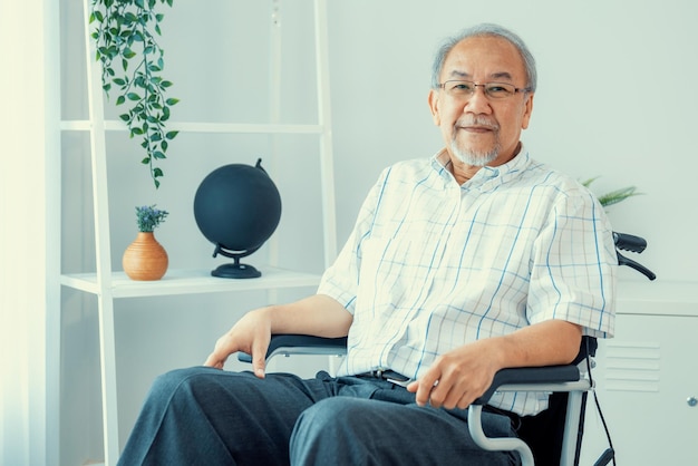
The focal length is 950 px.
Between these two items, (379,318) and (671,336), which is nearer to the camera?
(379,318)

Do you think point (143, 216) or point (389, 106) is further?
point (389, 106)

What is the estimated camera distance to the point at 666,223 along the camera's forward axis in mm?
2787

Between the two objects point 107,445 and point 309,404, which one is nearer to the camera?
point 309,404

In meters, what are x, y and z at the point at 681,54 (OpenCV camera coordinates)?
(0.97, -0.52, 2.77)

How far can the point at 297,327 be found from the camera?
1.89m

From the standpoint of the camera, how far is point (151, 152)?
99.7 inches

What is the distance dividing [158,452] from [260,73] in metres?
1.64

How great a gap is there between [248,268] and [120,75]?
72 cm

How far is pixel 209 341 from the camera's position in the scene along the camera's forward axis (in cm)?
300

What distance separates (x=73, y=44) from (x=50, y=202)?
1.67 feet

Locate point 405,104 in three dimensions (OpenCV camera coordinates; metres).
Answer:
(0.18, -0.40, 2.96)

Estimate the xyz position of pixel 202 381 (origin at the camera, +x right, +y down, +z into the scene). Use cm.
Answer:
(-25, 25, 161)

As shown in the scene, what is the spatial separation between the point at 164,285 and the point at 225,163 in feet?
2.05

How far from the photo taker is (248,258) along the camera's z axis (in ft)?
9.73

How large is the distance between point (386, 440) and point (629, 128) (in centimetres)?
169

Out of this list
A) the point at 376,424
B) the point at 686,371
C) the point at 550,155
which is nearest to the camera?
the point at 376,424

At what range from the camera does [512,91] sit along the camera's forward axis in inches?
75.4

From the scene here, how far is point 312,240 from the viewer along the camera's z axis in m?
3.03

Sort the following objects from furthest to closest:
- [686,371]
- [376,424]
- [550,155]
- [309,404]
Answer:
1. [550,155]
2. [686,371]
3. [309,404]
4. [376,424]

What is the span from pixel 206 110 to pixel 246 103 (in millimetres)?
129

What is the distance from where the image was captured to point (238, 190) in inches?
97.1

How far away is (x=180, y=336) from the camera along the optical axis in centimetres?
296
